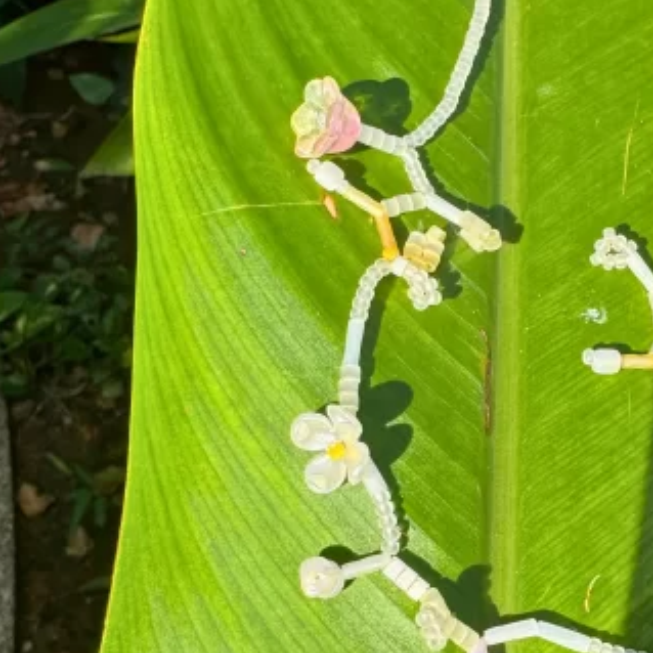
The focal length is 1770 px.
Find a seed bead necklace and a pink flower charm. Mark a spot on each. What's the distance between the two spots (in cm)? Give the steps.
Seed bead necklace: pixel (611, 252), depth: about 36.7 cm
Pink flower charm: pixel (324, 119), depth: about 35.3 cm
Gap across the image: about 6.3 cm
Depth gap = 36.7 - 35.3 = 1.4 cm
Straight-line distance = sqrt(gap across the image^2 + depth gap^2) = sqrt(6.3^2 + 1.4^2) = 6.5 cm
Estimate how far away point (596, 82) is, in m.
0.379
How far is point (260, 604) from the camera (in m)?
0.338
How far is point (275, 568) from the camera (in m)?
0.341
